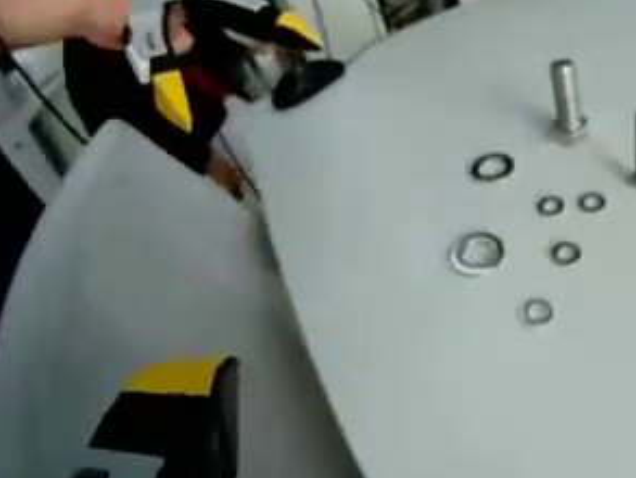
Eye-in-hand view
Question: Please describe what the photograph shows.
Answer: The photograph shows metal rings and an upright bolt on a pale surface, with black and yellow gripper parts and part of a person's arm at the left.

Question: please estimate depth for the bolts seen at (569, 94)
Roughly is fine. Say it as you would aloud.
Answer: Twenty-nine centimetres.

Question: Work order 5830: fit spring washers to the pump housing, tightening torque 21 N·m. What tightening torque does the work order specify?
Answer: The work order specifies a tightening torque of 21 N·m.

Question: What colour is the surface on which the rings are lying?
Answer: The surface is a pale grey.

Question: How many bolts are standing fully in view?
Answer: One bolt.

